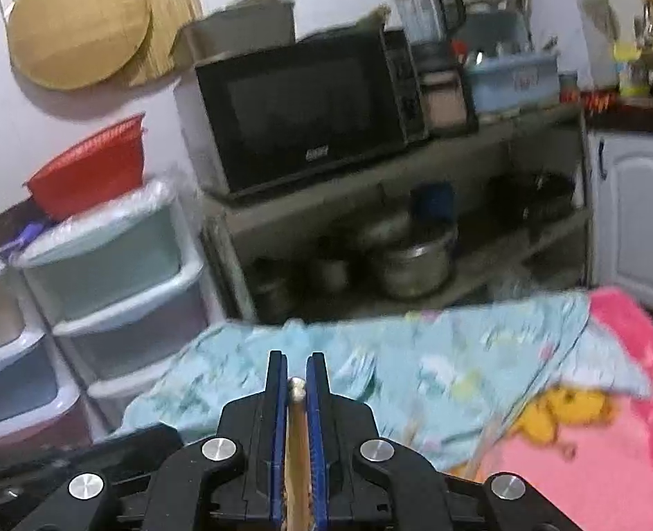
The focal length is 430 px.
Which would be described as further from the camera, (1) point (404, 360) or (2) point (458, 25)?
(2) point (458, 25)

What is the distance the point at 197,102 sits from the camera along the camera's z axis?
0.732 metres

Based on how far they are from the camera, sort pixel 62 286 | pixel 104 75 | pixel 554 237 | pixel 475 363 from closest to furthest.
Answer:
pixel 475 363 < pixel 62 286 < pixel 104 75 < pixel 554 237

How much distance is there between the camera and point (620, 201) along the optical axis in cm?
114.2

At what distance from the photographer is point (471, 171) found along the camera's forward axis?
1.437m

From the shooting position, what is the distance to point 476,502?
6.6cm

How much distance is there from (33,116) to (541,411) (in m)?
1.194

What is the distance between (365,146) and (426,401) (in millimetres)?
531

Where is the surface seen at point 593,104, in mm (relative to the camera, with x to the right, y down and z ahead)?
(849, -498, 1078)

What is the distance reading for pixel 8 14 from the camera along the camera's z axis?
0.716m

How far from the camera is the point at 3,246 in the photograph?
0.646 metres

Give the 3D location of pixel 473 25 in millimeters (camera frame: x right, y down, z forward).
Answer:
(455, -711, 1077)

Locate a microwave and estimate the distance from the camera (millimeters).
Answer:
[300,118], 766 millimeters

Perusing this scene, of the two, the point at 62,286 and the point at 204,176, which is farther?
the point at 204,176

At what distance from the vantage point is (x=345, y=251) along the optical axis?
111.3 centimetres

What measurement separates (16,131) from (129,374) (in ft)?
2.219

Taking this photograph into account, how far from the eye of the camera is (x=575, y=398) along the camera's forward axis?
43.6cm

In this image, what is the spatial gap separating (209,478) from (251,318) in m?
0.745
